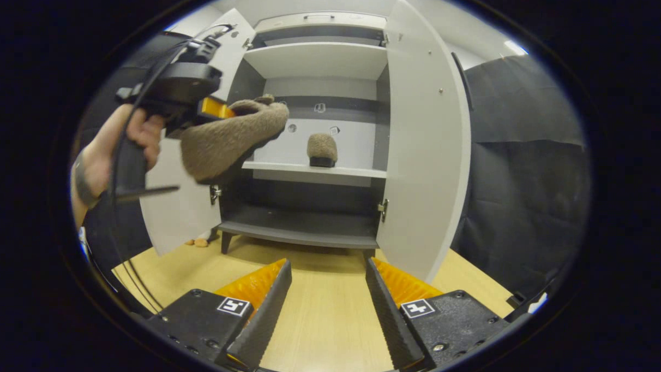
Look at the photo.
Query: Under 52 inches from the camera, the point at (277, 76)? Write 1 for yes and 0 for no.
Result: 1
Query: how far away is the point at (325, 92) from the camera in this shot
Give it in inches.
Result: 24.3 inches
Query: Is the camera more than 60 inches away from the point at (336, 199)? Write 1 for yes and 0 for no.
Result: 0
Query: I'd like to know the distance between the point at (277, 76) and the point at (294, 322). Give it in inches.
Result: 36.8 inches
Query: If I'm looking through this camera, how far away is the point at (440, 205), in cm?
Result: 17.9 centimeters
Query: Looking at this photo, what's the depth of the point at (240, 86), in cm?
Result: 45.0 centimeters
